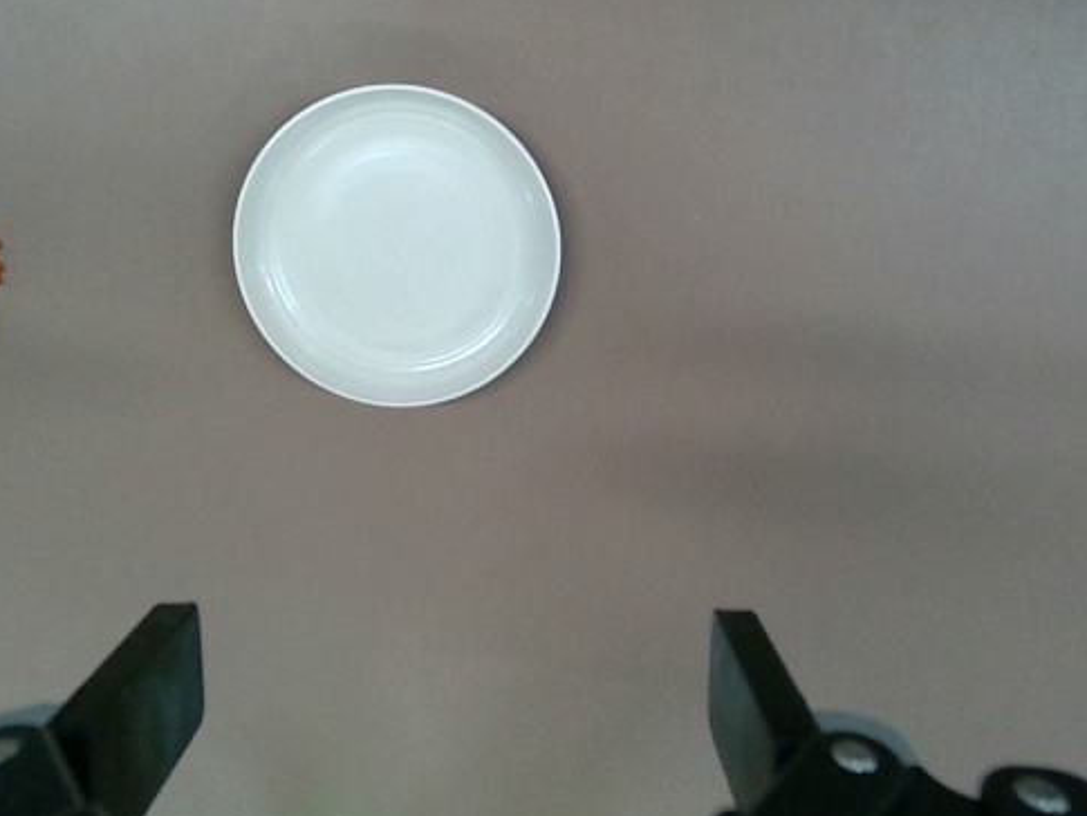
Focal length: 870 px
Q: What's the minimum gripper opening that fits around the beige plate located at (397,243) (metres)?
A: Looks like 0.201m.
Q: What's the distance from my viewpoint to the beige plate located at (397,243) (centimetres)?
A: Approximately 54.6cm.
